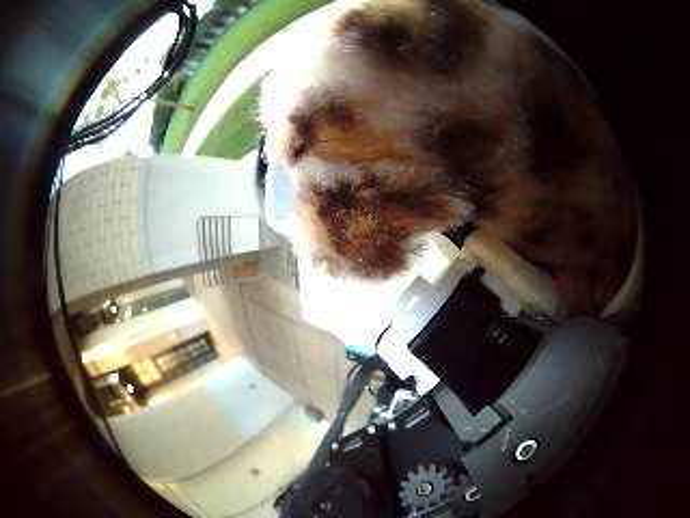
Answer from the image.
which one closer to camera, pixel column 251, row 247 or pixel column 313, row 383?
Pixel column 251, row 247

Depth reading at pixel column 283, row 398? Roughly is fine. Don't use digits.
Two hundred thirty-five centimetres

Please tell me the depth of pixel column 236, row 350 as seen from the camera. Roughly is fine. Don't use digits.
Three hundred thirty-six centimetres

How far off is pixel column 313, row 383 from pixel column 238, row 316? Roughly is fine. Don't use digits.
One hundred eighty-six centimetres

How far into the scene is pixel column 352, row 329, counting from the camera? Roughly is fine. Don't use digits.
Forty centimetres

